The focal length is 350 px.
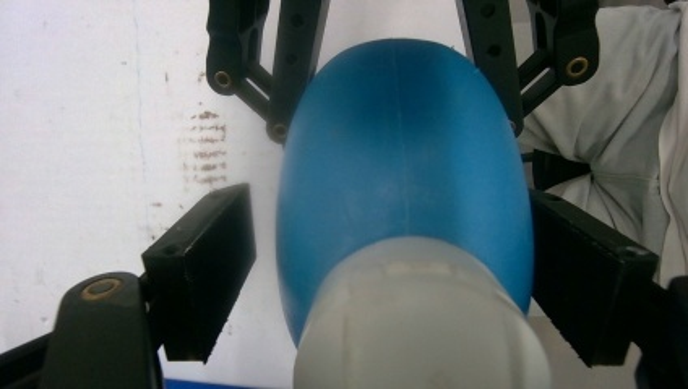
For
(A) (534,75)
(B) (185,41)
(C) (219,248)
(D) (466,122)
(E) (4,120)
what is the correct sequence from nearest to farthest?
(D) (466,122) < (A) (534,75) < (C) (219,248) < (B) (185,41) < (E) (4,120)

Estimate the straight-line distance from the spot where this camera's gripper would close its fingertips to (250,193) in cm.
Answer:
22.0

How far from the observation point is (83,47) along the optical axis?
30.3 centimetres

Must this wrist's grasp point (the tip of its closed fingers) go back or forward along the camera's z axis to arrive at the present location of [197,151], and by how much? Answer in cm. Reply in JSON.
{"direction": "forward", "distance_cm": 19.6}

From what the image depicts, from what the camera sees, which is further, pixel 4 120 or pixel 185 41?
pixel 4 120

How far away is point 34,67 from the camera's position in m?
0.308

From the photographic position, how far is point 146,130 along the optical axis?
310 mm

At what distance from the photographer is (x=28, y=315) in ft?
1.138

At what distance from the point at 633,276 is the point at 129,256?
37.0 cm

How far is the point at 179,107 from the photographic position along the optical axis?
12.02 inches

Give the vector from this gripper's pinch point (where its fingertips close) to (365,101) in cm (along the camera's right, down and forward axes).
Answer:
(-0.5, -2.7, -3.9)

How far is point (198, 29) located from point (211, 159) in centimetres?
10.9

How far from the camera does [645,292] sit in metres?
0.080

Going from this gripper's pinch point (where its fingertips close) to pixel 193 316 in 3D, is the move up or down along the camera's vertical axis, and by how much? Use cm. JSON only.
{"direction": "down", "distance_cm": 2.4}

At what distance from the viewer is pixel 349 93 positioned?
0.076 m

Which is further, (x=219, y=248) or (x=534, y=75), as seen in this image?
(x=219, y=248)

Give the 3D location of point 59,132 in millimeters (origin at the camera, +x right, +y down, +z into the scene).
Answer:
(-258, -57, 316)

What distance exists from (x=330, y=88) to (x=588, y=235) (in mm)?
74

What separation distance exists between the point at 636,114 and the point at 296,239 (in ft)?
1.560

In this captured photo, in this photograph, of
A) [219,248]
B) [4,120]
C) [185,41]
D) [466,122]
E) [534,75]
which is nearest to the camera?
[466,122]

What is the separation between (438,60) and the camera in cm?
7.6

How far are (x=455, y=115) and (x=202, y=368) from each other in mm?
370

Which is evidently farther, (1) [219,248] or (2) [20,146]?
(2) [20,146]

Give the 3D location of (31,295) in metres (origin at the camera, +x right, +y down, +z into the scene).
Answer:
(-0.307, 0.099, 0.343)

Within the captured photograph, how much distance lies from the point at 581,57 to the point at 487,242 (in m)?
0.043

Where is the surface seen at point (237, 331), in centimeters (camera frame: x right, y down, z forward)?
(-10.2, 13.0, 33.4)

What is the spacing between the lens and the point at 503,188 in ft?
0.236
